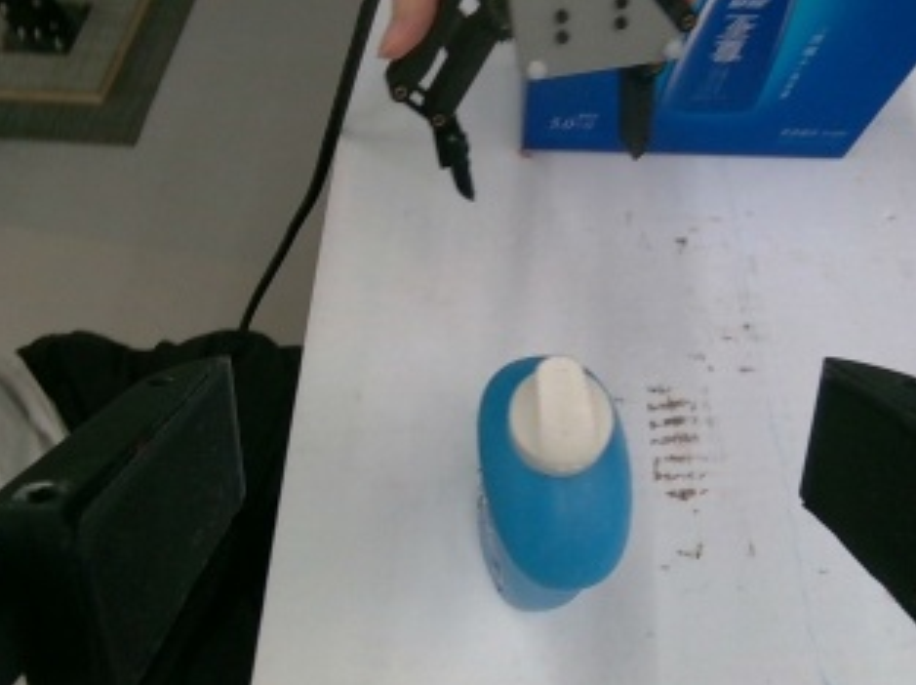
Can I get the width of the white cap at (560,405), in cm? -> 3.3 cm.
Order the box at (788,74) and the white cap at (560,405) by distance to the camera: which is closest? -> The white cap.
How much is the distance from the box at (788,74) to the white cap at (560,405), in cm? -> 34.6 cm.
